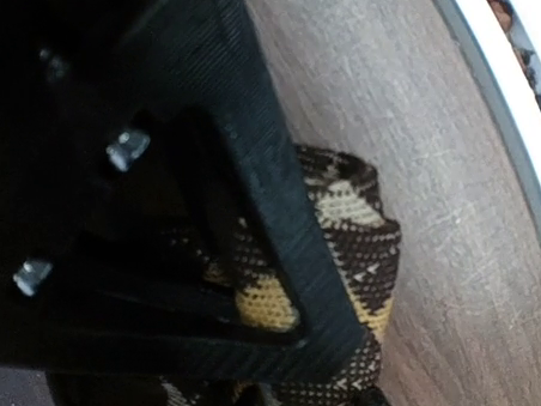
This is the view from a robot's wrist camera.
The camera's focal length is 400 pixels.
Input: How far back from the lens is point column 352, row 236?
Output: 7.9 centimetres
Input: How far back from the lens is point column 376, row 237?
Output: 8.1 centimetres
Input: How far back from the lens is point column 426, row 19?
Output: 10.0 centimetres
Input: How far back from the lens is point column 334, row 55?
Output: 10.4 centimetres
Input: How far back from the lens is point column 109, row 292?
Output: 6.3 centimetres
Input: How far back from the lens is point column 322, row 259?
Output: 7.2 centimetres
